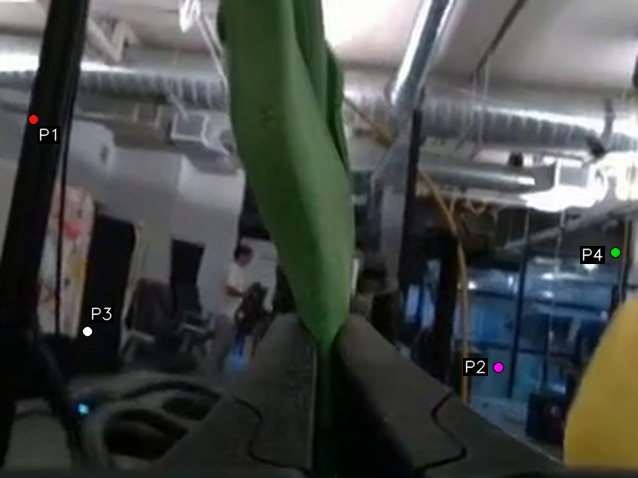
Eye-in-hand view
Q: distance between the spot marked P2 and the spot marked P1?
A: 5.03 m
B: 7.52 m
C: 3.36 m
A
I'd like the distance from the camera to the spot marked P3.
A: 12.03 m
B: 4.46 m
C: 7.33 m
B
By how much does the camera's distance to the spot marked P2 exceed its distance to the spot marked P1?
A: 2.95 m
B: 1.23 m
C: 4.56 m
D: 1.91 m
C
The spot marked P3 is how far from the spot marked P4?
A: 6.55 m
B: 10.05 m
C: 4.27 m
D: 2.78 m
C
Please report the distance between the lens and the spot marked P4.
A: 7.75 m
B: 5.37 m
B
